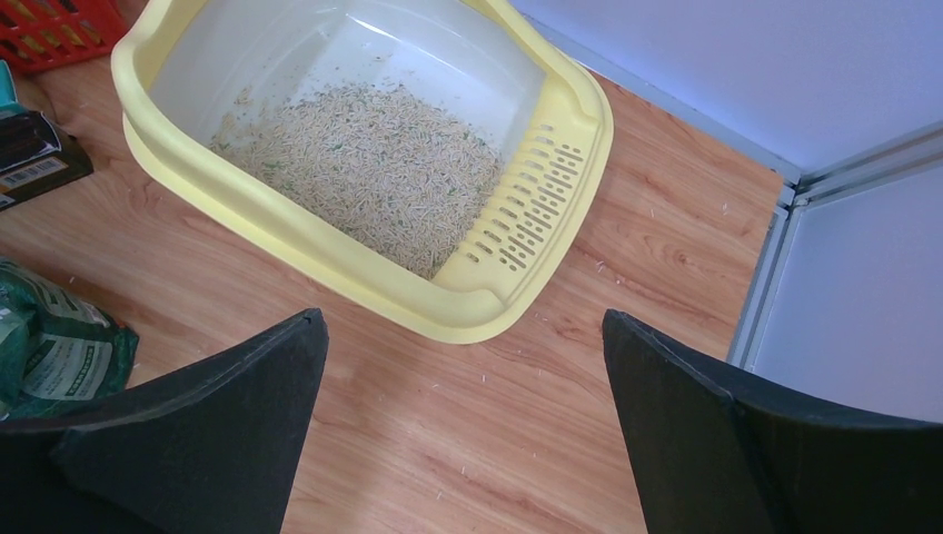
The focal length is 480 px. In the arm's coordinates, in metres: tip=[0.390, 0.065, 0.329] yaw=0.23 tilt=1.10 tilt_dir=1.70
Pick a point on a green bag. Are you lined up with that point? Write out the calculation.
Green bag: pixel (67, 345)
Going straight down, the gripper lands at: (398, 351)
Error right in the image ≈ -0.234 m
Error up in the image ≈ 0.000 m
Image right, in the arm's axes = (cos(yaw), sin(yaw)) = (cos(0.23), sin(0.23)) = (0.974, 0.228)
Image up, in the arm's axes = (-sin(yaw), cos(yaw)) = (-0.228, 0.974)
Move = error right × image right + error up × image up = -0.234 × (0.974, 0.228) + 0.000 × (-0.228, 0.974) = (-0.228, -0.053) m
Target = tip + move = (0.390, 0.065) + (-0.228, -0.053) = (0.162, 0.012) m
Length of the move = √((-0.228)² + (-0.053)²) = 0.234 m
Lined up (within 0.02 m)? 0.234 ≥ 0.02, so no
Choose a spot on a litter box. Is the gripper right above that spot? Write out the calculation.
Litter box: pixel (205, 49)
Going straight down, the gripper lands at: (398, 351)
Error right in the image ≈ -0.174 m
Error up in the image ≈ 0.249 m
Image right, in the arm's axes = (cos(yaw), sin(yaw)) = (cos(0.23), sin(0.23)) = (0.974, 0.228)
Image up, in the arm's axes = (-sin(yaw), cos(yaw)) = (-0.228, 0.974)
Move = error right × image right + error up × image up = -0.174 × (0.974, 0.228) + 0.249 × (-0.228, 0.974) = (-0.226, 0.203) m
Target = tip + move = (0.390, 0.065) + (-0.226, 0.203) = (0.164, 0.268) m
Length of the move = √((-0.226)² + 0.203²) = 0.304 m
Lined up (within 0.02 m)? 0.304 ≥ 0.02, so no
